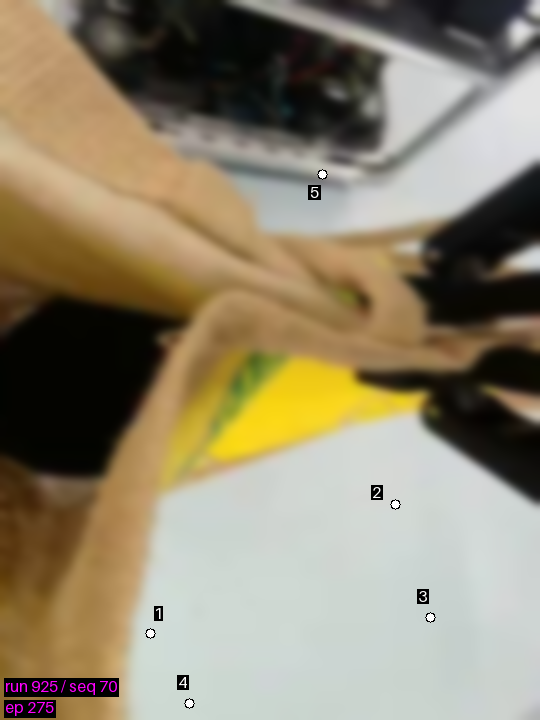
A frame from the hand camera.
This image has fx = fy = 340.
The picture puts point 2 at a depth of 671 mm.
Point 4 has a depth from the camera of 543 mm.
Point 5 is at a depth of 586 mm.
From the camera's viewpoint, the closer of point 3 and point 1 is point 1.
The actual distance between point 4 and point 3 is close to 462 mm.
